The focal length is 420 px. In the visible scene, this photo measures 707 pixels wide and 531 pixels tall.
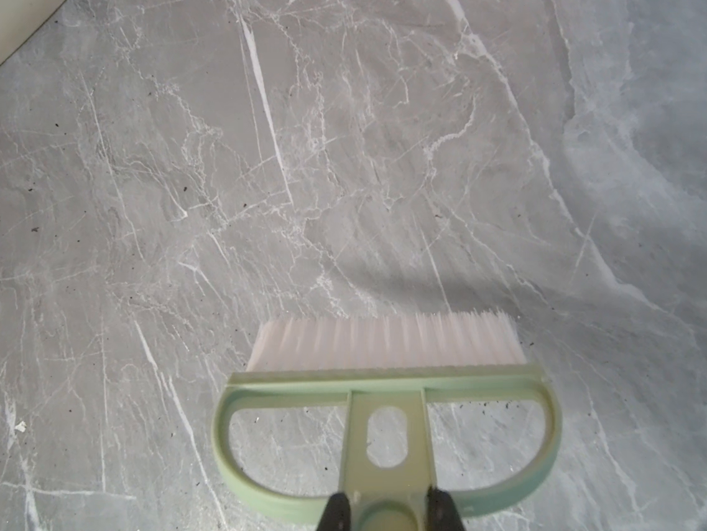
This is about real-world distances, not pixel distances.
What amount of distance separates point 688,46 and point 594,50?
1.77 inches

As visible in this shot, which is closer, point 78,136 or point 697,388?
point 697,388

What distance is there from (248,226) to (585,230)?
0.184 m

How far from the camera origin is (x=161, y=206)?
0.904ft

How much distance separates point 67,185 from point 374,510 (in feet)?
1.012

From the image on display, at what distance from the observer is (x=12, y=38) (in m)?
0.342

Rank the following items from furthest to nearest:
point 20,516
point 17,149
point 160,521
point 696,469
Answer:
point 17,149, point 20,516, point 160,521, point 696,469

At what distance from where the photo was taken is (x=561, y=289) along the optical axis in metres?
0.195

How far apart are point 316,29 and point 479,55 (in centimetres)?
10.5

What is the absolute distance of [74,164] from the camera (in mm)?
305

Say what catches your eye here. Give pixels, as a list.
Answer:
- brush (388, 366)

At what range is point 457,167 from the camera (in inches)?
8.84

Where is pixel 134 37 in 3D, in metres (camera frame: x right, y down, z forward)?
(-0.154, -0.152, 0.318)

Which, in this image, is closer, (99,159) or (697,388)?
(697,388)

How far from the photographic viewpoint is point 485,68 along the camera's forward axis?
0.765 feet

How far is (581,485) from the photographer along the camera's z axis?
0.174 meters

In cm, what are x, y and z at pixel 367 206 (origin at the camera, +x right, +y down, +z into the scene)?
(0.9, -3.0, 23.4)

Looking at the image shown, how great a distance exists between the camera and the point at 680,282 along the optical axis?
0.592ft
